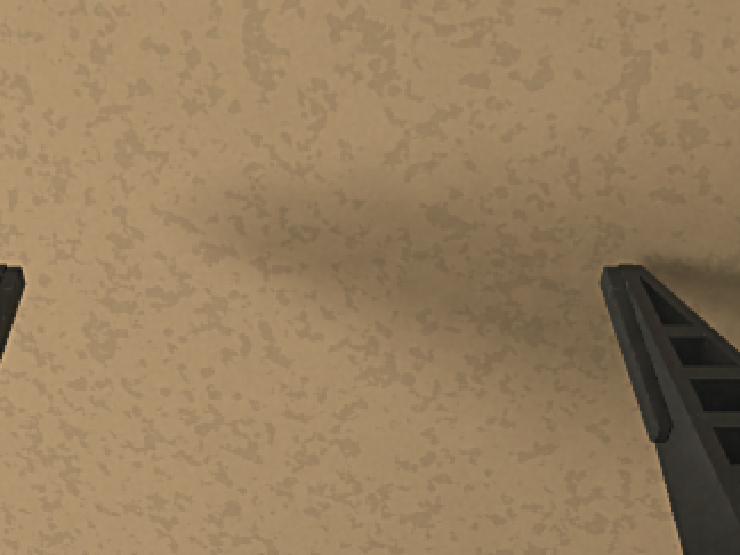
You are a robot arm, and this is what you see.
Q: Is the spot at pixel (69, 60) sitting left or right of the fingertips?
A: From the hand's current position, the spot at pixel (69, 60) is to the left.
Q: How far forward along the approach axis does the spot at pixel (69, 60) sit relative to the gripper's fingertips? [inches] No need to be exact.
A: Along the gripper's pointing direction, the spot at pixel (69, 60) lies ahead of the fingertips by 1 in.
